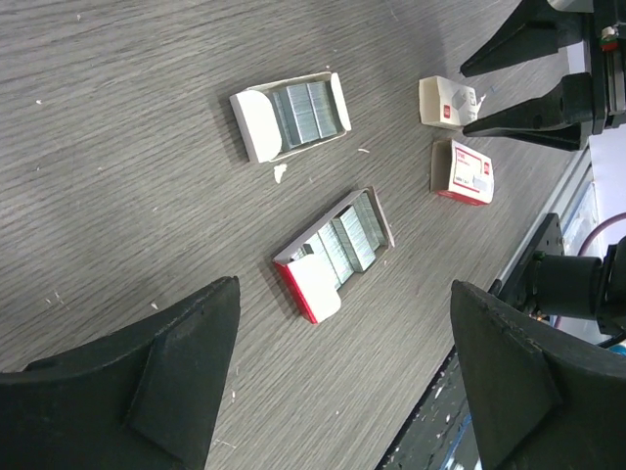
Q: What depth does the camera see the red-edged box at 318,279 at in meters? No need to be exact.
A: about 0.20 meters
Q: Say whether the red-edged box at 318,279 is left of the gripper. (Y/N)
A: Y
